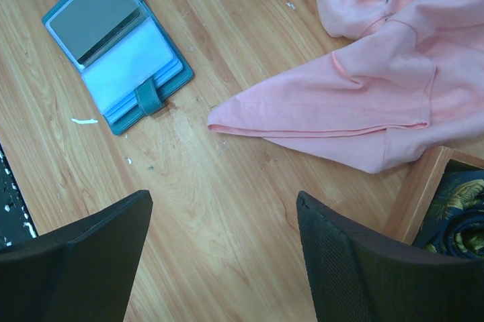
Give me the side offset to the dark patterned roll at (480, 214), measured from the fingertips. Probably 16.7 centimetres to the right.
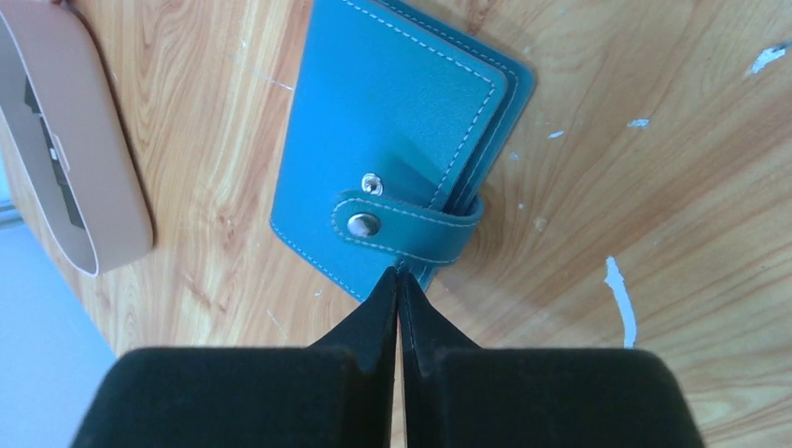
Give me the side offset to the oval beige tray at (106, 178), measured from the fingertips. Probably 20.7 centimetres to the left.
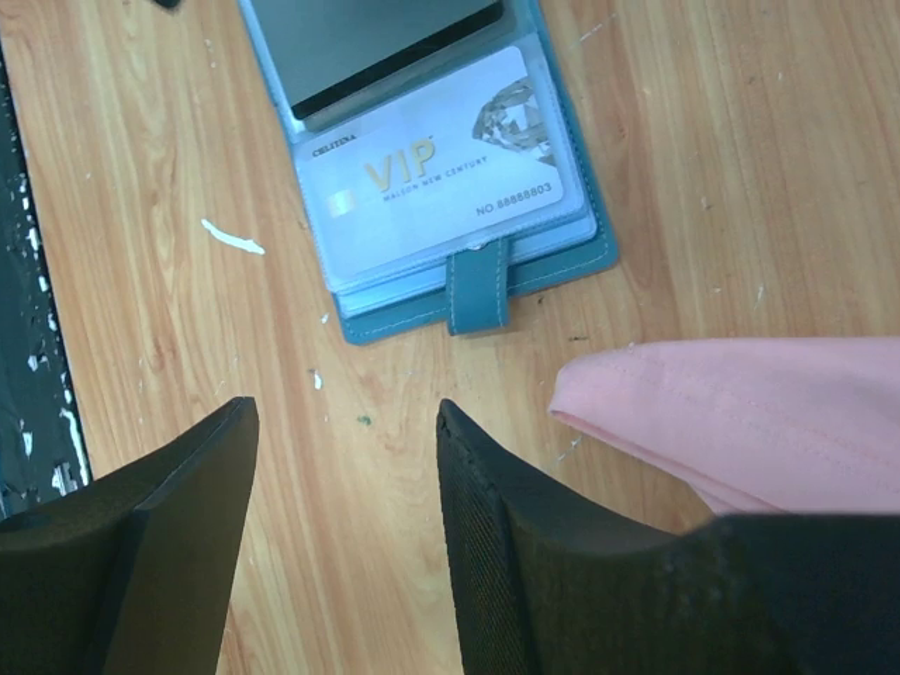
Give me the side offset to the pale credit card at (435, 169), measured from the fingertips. Probably 3.0 centimetres to the right.
